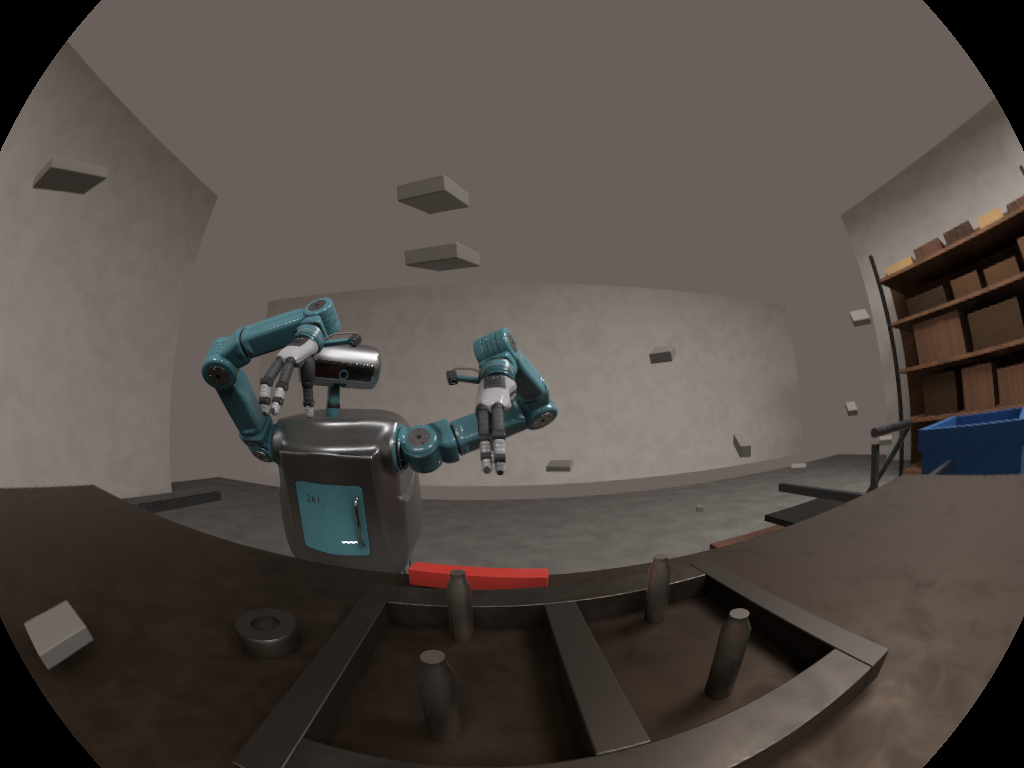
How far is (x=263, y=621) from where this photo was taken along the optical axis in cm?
24.6

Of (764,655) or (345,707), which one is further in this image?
(764,655)

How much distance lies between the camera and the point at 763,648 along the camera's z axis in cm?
20.9

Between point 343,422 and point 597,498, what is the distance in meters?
4.829

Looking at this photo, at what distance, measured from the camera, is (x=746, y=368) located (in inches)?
275.74

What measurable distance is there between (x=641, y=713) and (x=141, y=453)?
5.791 m

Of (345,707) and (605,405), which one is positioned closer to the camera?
(345,707)

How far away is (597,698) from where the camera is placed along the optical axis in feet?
0.580

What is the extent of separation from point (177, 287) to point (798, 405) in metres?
13.682

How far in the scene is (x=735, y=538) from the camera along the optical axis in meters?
2.260

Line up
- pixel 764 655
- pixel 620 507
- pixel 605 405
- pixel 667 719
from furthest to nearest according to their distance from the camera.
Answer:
pixel 605 405 → pixel 620 507 → pixel 764 655 → pixel 667 719

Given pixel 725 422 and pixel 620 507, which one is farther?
pixel 725 422

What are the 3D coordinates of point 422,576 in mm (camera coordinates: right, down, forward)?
(-141, 303, 462)

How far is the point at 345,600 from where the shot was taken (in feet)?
1.243

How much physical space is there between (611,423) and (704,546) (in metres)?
4.370

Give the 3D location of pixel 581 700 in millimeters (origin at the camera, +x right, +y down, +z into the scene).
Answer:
(54, 245, 177)

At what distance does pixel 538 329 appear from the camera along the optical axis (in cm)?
692.1

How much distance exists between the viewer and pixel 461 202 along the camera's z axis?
1.296 ft

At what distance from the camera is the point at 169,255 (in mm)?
2958

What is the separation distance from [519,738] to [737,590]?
1.016 feet

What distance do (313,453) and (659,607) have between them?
0.771 meters

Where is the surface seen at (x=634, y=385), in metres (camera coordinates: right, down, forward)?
(2.583, 0.032, 6.835)

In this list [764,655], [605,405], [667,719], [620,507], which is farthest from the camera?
[605,405]
